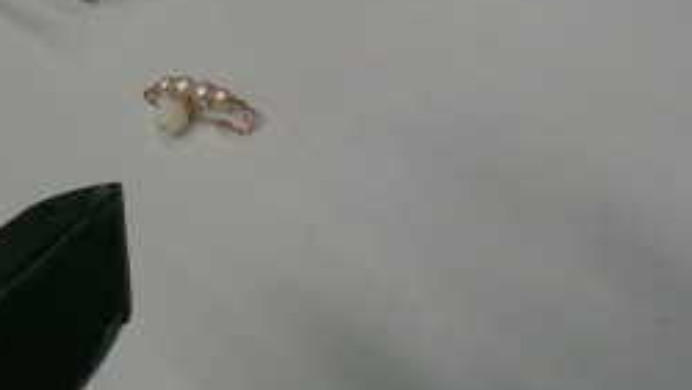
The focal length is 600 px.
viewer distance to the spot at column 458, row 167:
182 mm
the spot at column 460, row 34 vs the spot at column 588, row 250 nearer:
the spot at column 588, row 250
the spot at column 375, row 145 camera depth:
195 mm
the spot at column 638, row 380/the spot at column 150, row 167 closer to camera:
the spot at column 638, row 380
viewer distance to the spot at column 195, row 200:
203 mm
